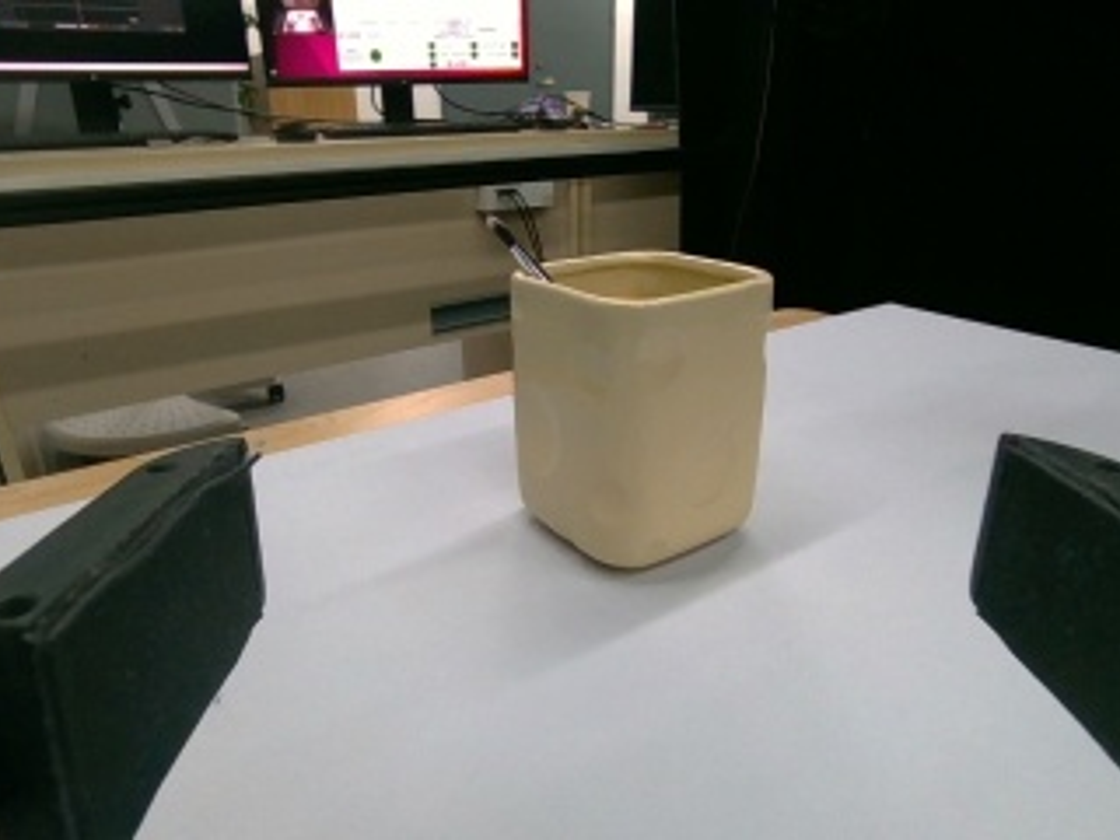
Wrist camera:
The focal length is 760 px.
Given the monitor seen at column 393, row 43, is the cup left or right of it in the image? right
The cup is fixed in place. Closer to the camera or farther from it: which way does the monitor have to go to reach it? closer
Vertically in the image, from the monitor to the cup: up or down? down
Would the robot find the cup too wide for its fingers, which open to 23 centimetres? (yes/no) no
